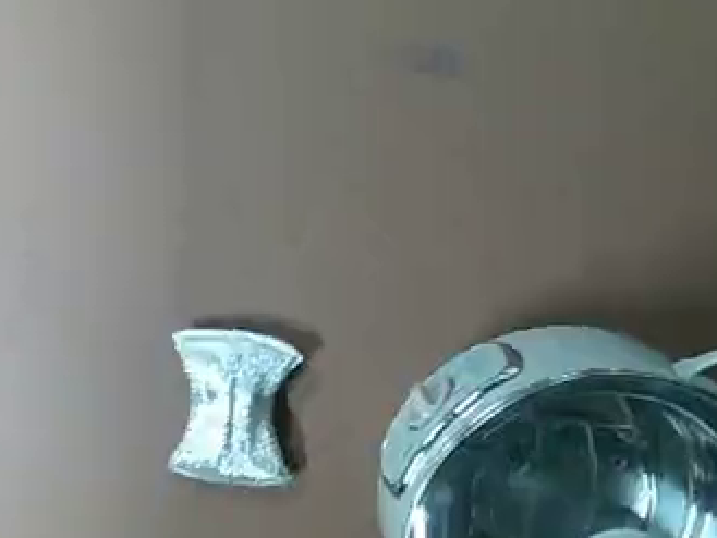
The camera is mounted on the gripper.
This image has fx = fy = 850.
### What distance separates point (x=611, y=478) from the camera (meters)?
~0.617 meters

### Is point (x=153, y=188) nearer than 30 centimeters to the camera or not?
no

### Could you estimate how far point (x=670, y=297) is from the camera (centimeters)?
~62.4 centimeters

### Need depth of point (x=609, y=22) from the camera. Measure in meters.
~0.599 meters

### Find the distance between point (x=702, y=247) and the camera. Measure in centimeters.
~62.0 centimeters

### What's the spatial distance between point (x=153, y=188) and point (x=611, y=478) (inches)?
~15.3 inches

